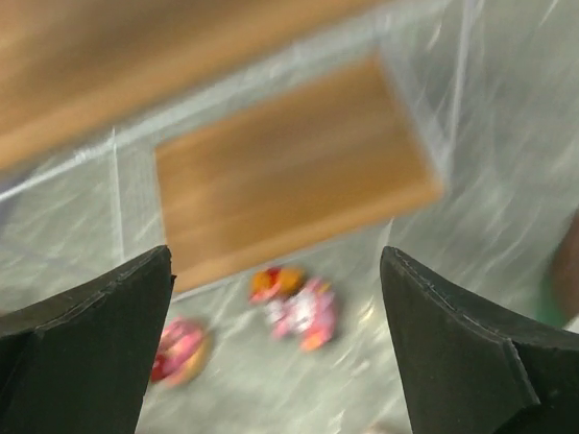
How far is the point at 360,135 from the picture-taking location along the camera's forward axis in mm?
422

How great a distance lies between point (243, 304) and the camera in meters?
0.417

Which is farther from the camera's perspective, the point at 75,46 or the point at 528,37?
the point at 528,37

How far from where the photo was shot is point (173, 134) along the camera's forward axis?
0.523 m

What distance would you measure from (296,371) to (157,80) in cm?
28.5

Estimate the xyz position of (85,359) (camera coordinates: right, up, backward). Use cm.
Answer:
(-4.4, -3.1, -8.9)

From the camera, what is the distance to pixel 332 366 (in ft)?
1.212

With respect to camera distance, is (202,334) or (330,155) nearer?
(202,334)

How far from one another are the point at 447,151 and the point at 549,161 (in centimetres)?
8.8

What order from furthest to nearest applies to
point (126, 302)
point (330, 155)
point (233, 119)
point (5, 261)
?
point (5, 261), point (233, 119), point (330, 155), point (126, 302)

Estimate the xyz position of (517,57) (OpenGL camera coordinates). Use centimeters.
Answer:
(23.1, 16.1, -40.7)

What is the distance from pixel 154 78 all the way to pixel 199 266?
0.265 metres

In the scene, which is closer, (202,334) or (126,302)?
(126,302)

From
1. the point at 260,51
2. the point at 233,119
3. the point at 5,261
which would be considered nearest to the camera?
the point at 260,51

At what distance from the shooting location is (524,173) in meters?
0.369

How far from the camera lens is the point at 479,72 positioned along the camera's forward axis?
1.362 ft

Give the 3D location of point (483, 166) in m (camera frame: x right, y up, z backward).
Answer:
(0.182, 0.048, -0.383)

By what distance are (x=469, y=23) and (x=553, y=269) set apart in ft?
0.983

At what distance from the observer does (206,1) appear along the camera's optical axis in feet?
0.672

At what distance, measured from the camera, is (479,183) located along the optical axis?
0.379 m

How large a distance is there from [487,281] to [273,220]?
0.675 ft

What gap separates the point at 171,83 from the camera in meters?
0.193

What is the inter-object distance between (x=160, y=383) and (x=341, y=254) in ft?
0.744
